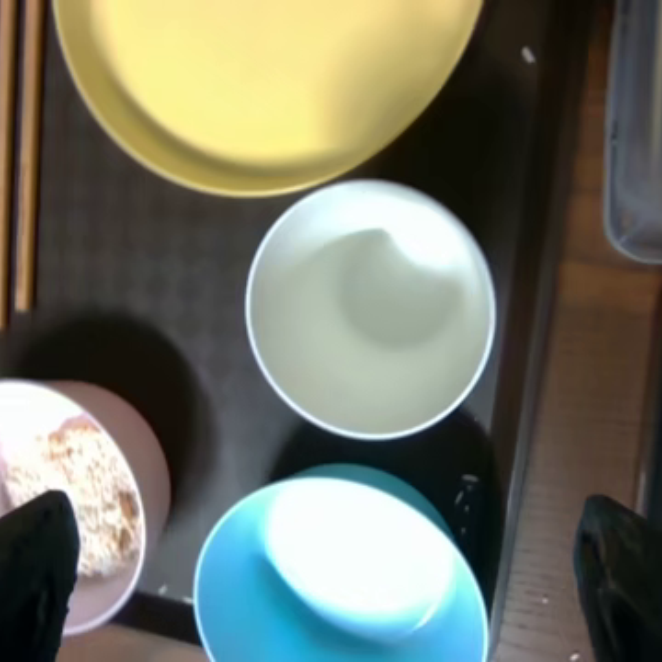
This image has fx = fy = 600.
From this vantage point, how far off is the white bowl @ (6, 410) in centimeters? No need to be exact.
29 centimeters
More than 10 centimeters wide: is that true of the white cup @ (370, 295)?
No
